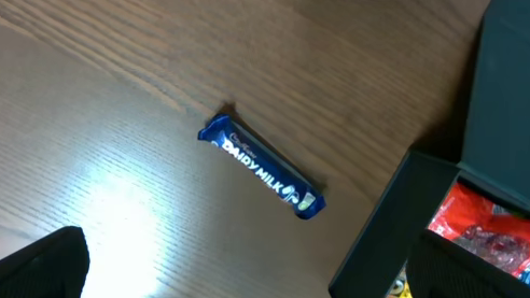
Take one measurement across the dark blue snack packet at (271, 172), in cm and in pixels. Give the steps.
Real span ≈ 14.1 cm
Endpoints: (209, 123), (319, 209)
Apparent span = √((319 − 209)² + (209 − 123)²) = 140 px
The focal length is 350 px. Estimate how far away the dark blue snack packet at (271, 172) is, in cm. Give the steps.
Distance = focal length × real span ÷ apparent span = 350 × 14.1 ÷ 140 = 35.2 cm
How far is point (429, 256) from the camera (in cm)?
8.5
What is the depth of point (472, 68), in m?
0.370
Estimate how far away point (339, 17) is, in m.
0.355
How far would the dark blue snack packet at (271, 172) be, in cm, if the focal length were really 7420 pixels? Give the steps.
Distance = focal length × real span ÷ apparent span = 7420 × 14.1 ÷ 140 = 747.3 cm
